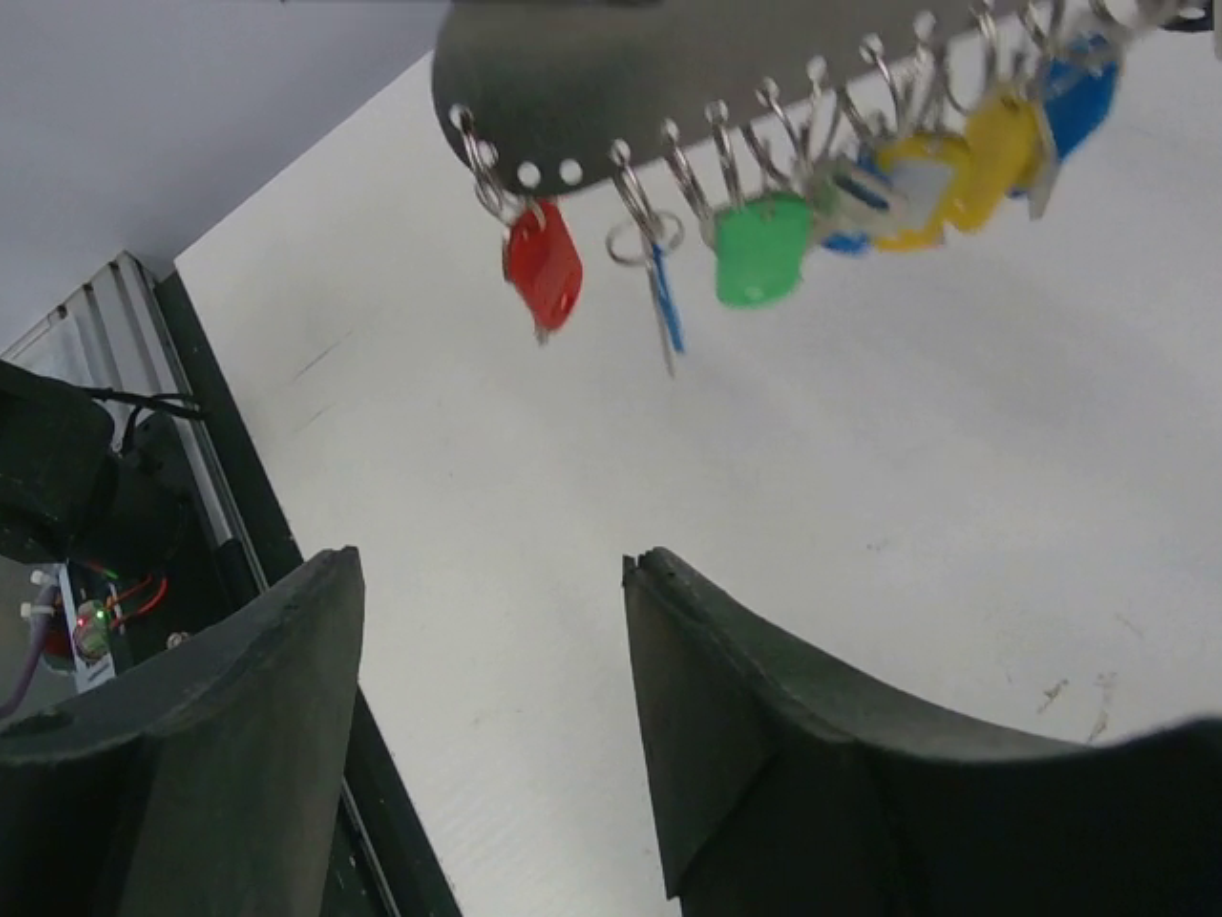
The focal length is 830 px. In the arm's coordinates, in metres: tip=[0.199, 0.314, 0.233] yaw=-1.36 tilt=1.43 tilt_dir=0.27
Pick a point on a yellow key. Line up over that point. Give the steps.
Yellow key: at (999, 142)
Spot straight below the gripper: (739, 772)
Gap right in the picture ≈ 0.101 m
Gap up in the picture ≈ 0.068 m
Picture right, in the arm's axes = (cos(yaw), sin(yaw)) = (cos(-1.36), sin(-1.36)) = (0.209, -0.978)
Picture up, in the arm's axes = (-sin(yaw), cos(yaw)) = (0.978, 0.209)
Move = gap right × picture right + gap up × picture up = 0.101 × (0.209, -0.978) + 0.068 × (0.978, 0.209) = (0.088, -0.085) m
Target = tip + move = (0.199, 0.314) + (0.088, -0.085) = (0.287, 0.229) m
Length of the move = √(0.088² + (-0.085)²) = 0.122 m
Lined up before the move (within 0.02 m)? 0.122 ≥ 0.02, so no
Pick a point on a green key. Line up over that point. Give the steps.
Green key: at (760, 249)
Spot straight below the gripper: (739, 772)
Gap right in the picture ≈ 0.056 m
Gap up in the picture ≈ 0.059 m
Picture right, in the arm's axes = (cos(yaw), sin(yaw)) = (cos(-1.36), sin(-1.36)) = (0.209, -0.978)
Picture up, in the arm's axes = (-sin(yaw), cos(yaw)) = (0.978, 0.209)
Move = gap right × picture right + gap up × picture up = 0.056 × (0.209, -0.978) + 0.059 × (0.978, 0.209) = (0.069, -0.042) m
Target = tip + move = (0.199, 0.314) + (0.069, -0.042) = (0.268, 0.272) m
Length of the move = √(0.069² + (-0.042)²) = 0.081 m
Lined up before the move (within 0.02 m)? 0.081 ≥ 0.02, so no
